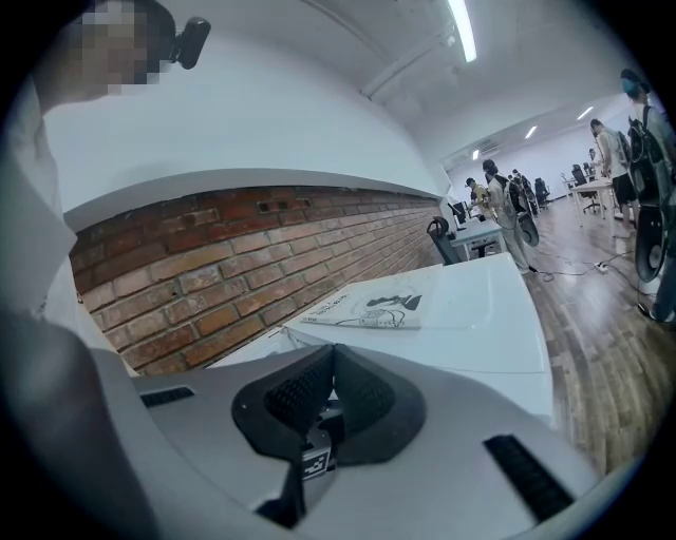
[request] Please give distance of point (x=267, y=215) from point (x=267, y=143).
[a] 0.241m [b] 0.122m [c] 0.477m
[reply] a
[request] What's the depth to point (x=267, y=143)?
[a] 0.191m [b] 0.411m [c] 0.089m
[reply] b
[request] Could you estimate how far point (x=212, y=309) is from the camera?
[a] 1.395m [b] 0.708m [c] 0.360m [d] 0.183m
[reply] c
[request] Give me the direct distance from point (x=405, y=209) to point (x=468, y=169).
[a] 6.139m [b] 3.070m [c] 0.768m [d] 1.535m
[reply] b
[request] From this vantage point, how far off is point (x=278, y=157)?
[a] 0.212m [b] 0.427m
[reply] b
[request] Is point (x=405, y=209) or point (x=267, y=215) the nearer one?
[a] point (x=405, y=209) [b] point (x=267, y=215)
[reply] b
[request] Point (x=468, y=169) — depth?
[a] 2.619m [b] 5.336m [c] 1.285m [d] 10.870m
[reply] a
[request] Report the depth value at point (x=260, y=285).
[a] 2.582m [b] 0.818m [c] 1.453m [d] 0.460m
[reply] d
